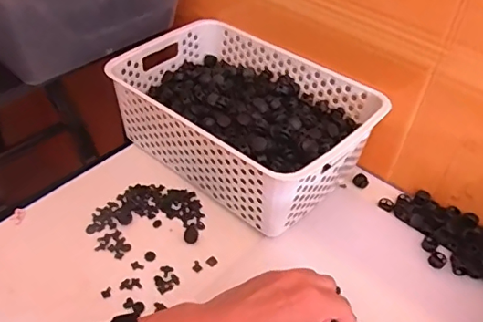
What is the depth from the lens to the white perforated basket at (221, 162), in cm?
65.8
